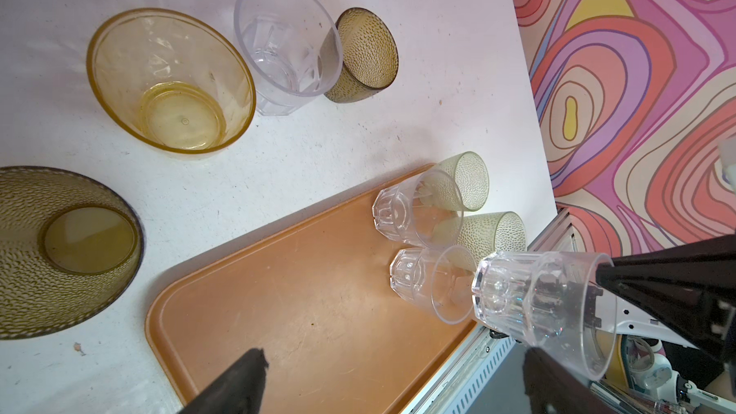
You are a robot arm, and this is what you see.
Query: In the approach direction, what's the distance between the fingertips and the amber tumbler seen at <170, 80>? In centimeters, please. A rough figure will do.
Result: 19 centimeters
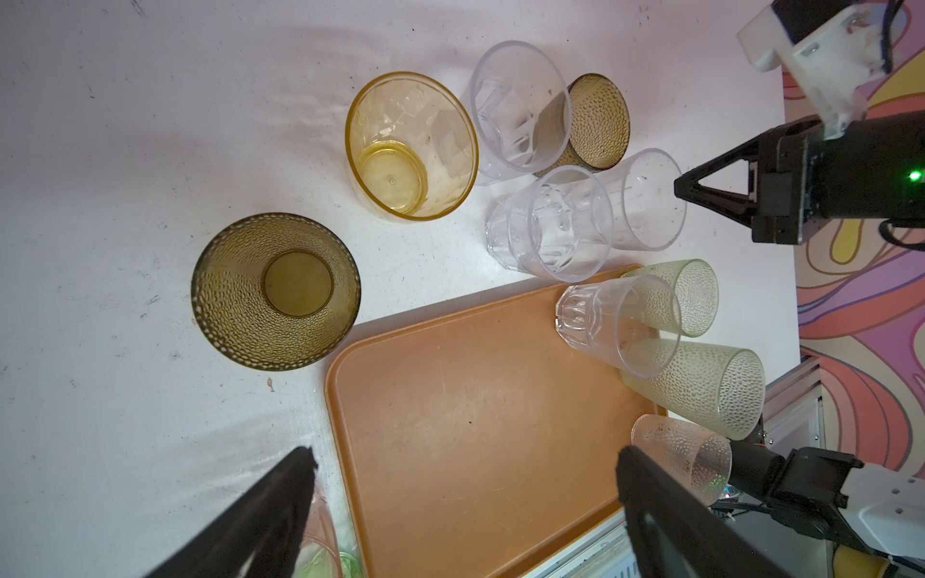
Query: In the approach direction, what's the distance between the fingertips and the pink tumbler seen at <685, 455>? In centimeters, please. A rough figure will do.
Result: 16 centimeters
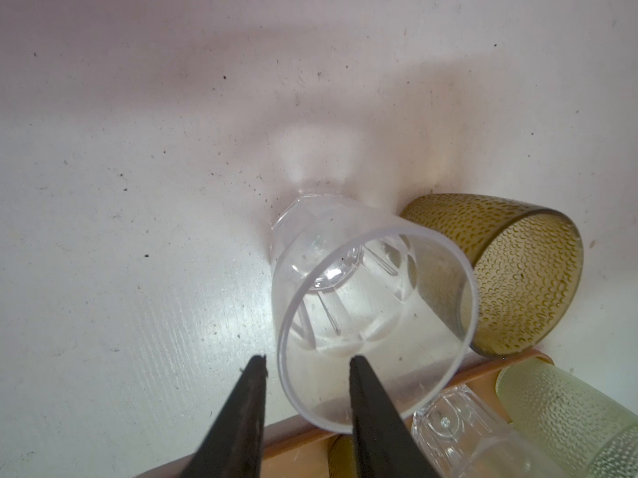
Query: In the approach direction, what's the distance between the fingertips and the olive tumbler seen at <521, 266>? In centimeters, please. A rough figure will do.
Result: 8 centimeters
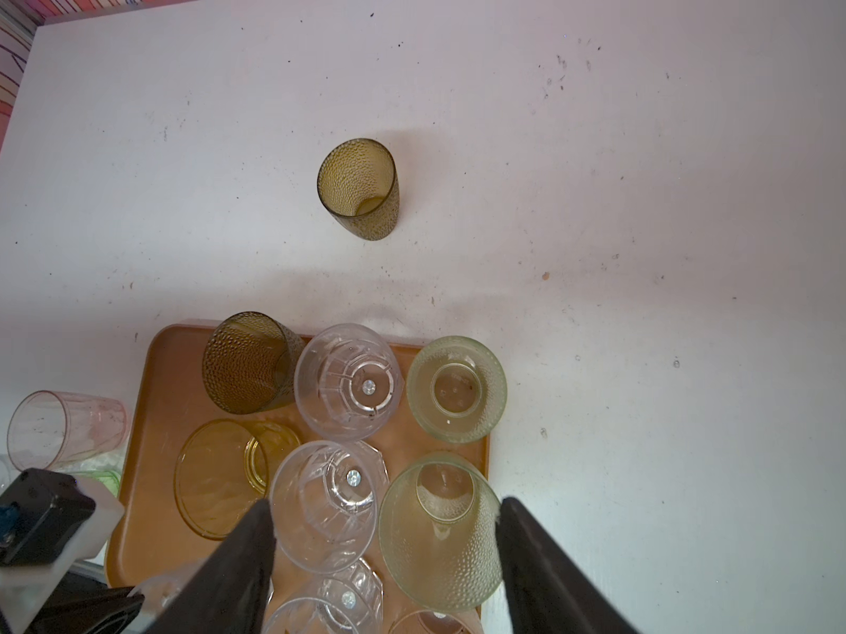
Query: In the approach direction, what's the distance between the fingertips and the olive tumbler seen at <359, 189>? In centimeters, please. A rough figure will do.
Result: 34 centimeters
